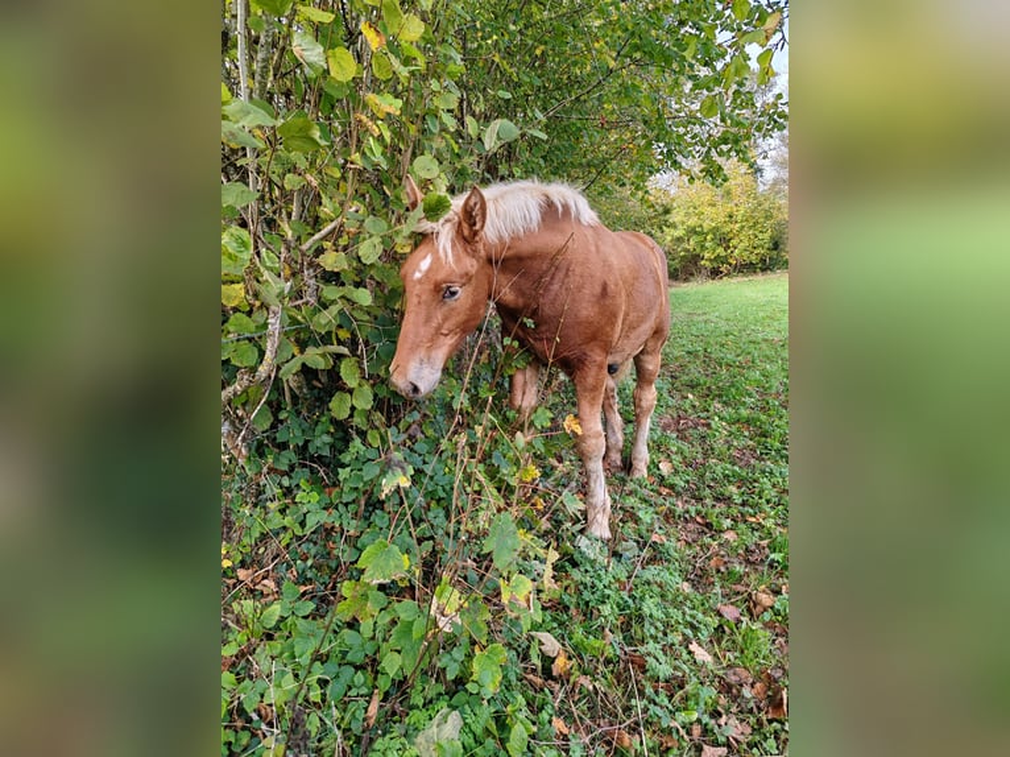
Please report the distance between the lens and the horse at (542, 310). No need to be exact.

Roughly 2.1 m

